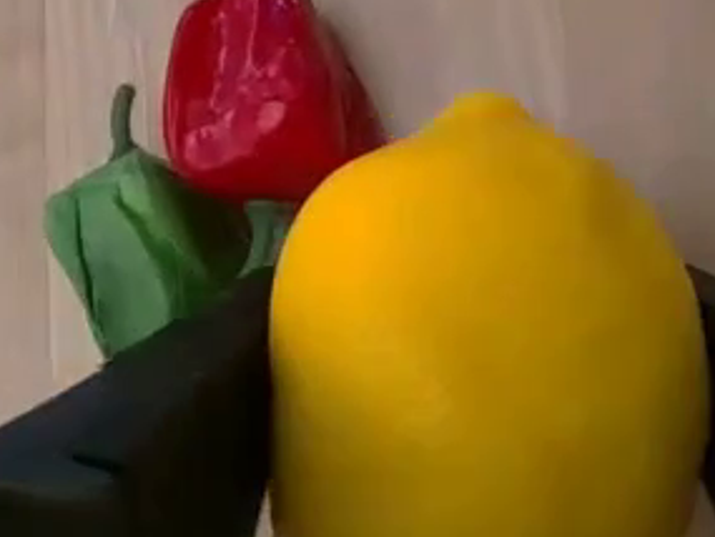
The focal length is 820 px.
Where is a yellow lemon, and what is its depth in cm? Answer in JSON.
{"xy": [487, 355], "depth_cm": 7.2}
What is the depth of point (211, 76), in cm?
11.4
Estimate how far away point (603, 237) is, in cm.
7.8
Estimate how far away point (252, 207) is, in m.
0.116
